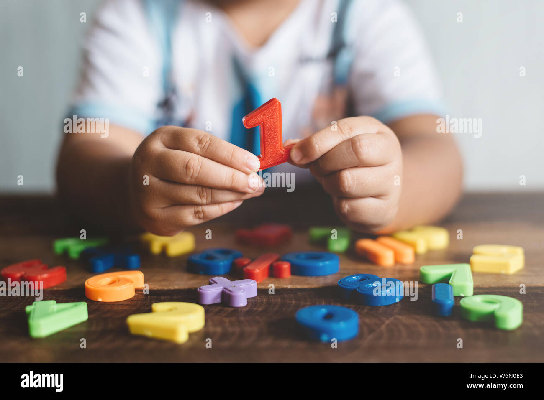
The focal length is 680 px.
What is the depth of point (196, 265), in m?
0.381
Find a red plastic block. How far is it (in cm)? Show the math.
Location: (268, 133)
Edges: (263, 104), (275, 164)
Span in the image = sqrt((275 - 263)**2 + (164 - 104)**2) = 61 px
Actual span ~ 3.3 cm
Depth = focal length * actual span / span in the image = 680 * 3.3 / 61 = 36.8 cm
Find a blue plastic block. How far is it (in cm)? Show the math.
Location: (371, 289)
Edges: (338, 286), (404, 293)
Span in the image = sqrt((404 - 338)**2 + (293 - 286)**2) = 66 px
Actual span ~ 3.2 cm
Depth = focal length * actual span / span in the image = 680 * 3.2 / 66 = 33.0 cm
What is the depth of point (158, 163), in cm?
36.6
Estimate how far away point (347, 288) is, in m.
0.337
